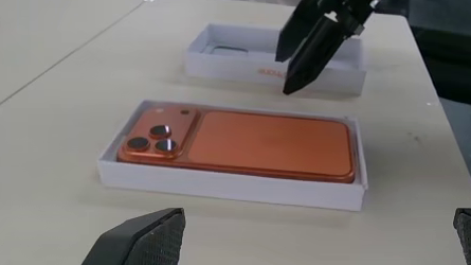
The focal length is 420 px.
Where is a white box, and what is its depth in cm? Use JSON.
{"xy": [158, 178], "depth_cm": 27.1}
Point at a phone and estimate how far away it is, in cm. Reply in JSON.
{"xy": [202, 138], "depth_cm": 29.3}
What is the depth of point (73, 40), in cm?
48.1
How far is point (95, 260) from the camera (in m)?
0.070
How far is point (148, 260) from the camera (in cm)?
7.9
